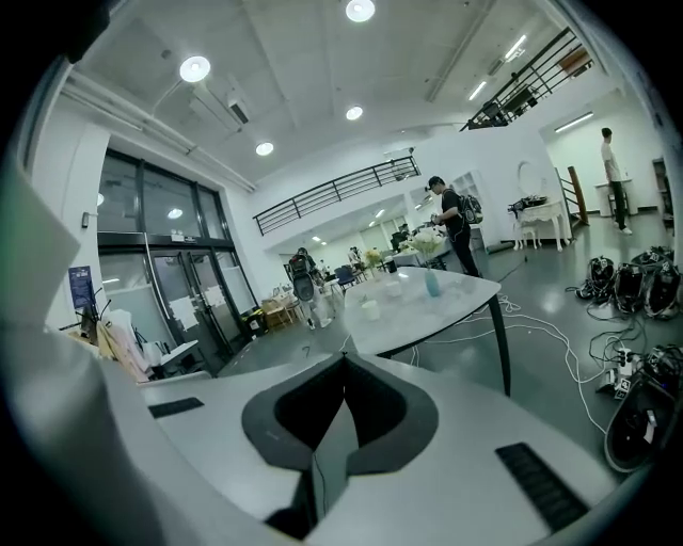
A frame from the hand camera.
### The white cup at (369, 309) and point (269, 310): which of them is farther from the lens? Answer in a sentence.
The farther one is point (269, 310).

### Point (472, 151) vs point (238, 373): is the first one farther from the camera? Write 1 for yes and 0 for no.
1

### Judging from the image, how far is point (244, 189) from the white cup at (369, 309)? Tell me briefly.
Just about 21.8 ft.

### Let me know the depth of point (215, 237). Tell me briefly.
Approximately 11.9 ft.

### Between point (259, 337) and point (244, 189), which is further from where the shot was taken? Answer in a sentence.
It would be point (244, 189).

### How far away from the viewer does point (387, 203) sit? Answer in a sentence.
I'd say 18.1 ft.

